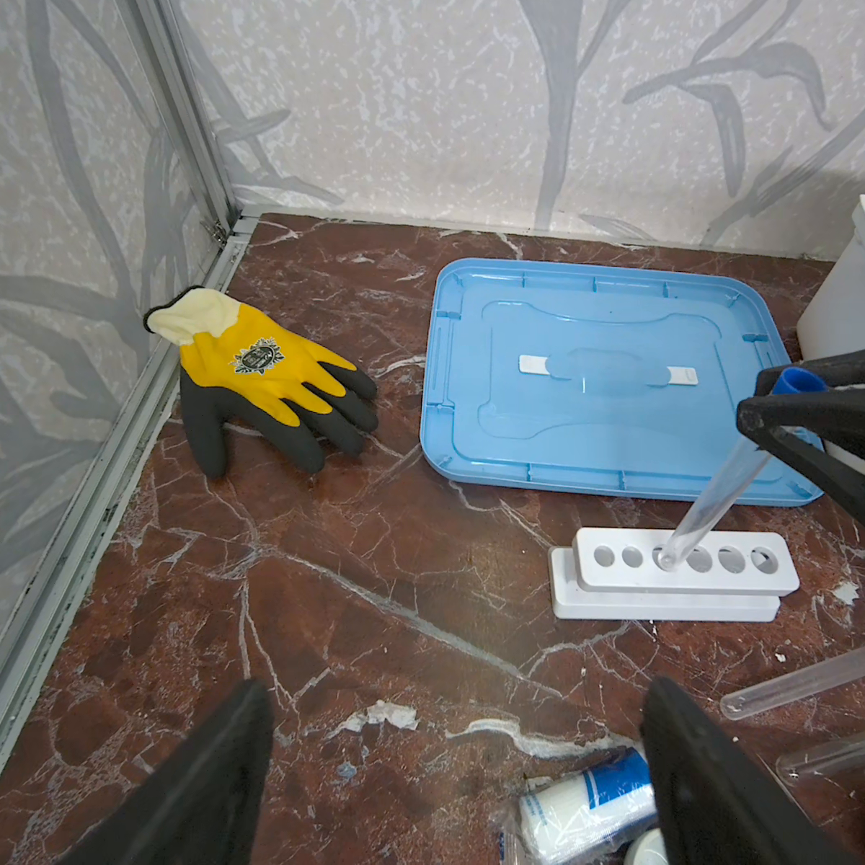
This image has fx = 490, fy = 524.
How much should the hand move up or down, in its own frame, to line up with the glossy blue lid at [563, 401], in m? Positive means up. -0.085
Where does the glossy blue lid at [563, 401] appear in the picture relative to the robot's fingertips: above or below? above
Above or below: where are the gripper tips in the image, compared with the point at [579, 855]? above
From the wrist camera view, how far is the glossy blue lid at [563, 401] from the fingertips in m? 0.360
